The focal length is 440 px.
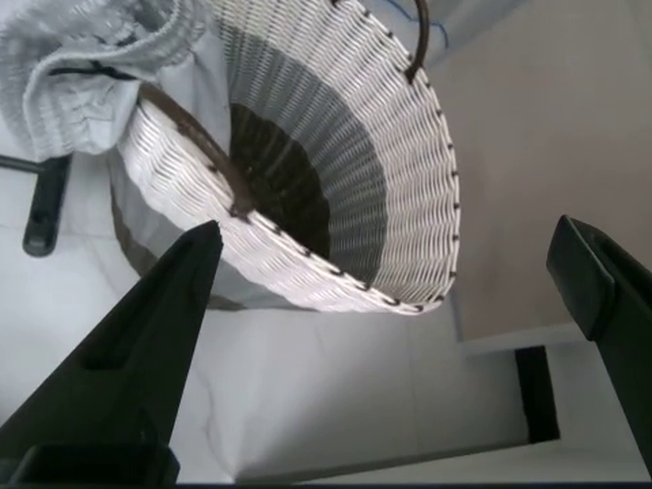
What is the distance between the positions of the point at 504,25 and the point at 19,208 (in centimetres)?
108.0

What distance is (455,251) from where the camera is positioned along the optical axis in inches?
20.63

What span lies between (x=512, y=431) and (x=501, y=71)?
0.900 m

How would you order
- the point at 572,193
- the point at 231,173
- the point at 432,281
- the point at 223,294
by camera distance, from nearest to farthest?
the point at 231,173 → the point at 432,281 → the point at 223,294 → the point at 572,193

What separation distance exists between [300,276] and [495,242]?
70.1 cm

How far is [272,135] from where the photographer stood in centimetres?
78.4

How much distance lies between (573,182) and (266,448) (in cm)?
79.0

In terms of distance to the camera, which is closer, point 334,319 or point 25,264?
point 25,264

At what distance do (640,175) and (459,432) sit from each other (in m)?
0.667

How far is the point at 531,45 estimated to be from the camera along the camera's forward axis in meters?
0.976

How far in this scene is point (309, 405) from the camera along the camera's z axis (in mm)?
835

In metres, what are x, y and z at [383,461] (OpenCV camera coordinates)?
(0.119, 0.441, 0.883)

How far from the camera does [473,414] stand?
1031 millimetres

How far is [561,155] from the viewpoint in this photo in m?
0.897

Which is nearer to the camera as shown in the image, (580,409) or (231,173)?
(231,173)

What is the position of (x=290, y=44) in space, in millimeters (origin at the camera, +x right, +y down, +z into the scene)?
(-49, -280, 615)

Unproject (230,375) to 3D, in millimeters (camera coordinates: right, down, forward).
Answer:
(-166, 230, 779)

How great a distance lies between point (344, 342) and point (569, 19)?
0.842m

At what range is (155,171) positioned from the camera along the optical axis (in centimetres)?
43.5

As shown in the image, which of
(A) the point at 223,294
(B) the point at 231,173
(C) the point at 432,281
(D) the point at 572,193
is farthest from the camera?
(D) the point at 572,193

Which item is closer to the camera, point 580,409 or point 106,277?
point 106,277

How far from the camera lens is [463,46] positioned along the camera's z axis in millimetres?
1135

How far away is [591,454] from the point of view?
923 millimetres
